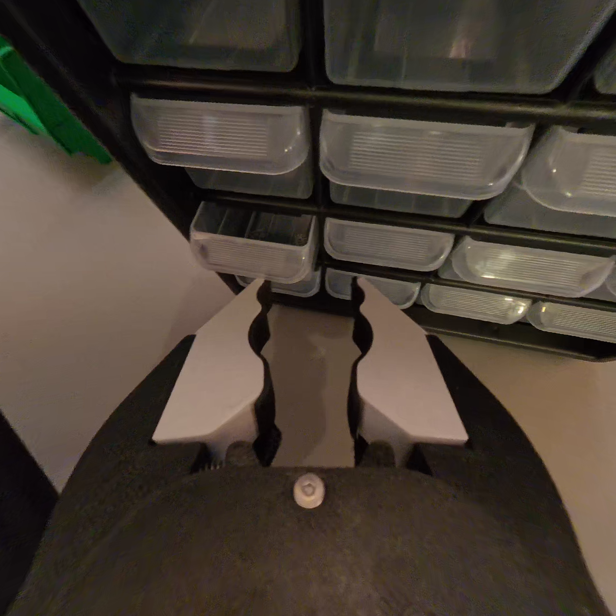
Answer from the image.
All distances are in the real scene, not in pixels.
Straight-line distance, the spot at [594, 239] to the spot at [325, 15]: 0.116 m.
The camera sees the spot at [251, 328] at a depth of 0.096 m.
The spot at [325, 15] sits 0.055 m from the camera.
Taking depth into account, the spot at [215, 224] and the spot at [59, 467] are 0.211 m apart.
